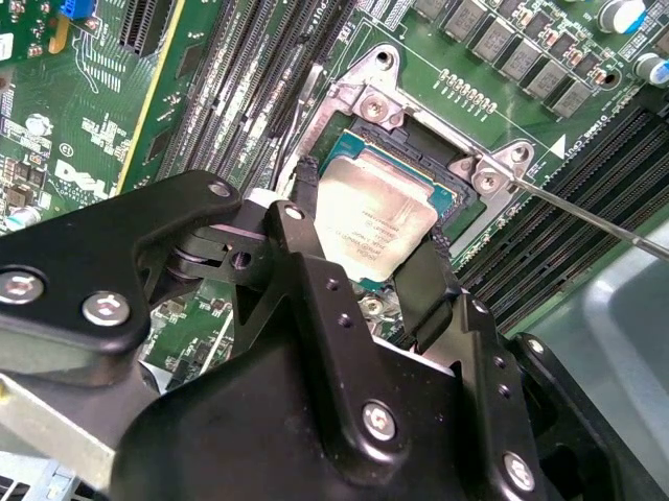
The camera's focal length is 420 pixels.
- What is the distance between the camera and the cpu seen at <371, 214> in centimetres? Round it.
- 14 cm.
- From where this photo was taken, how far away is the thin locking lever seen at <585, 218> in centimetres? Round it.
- 11 cm.
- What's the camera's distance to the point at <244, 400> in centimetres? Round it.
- 6 cm.
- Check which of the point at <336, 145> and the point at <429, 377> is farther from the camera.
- The point at <336, 145>.
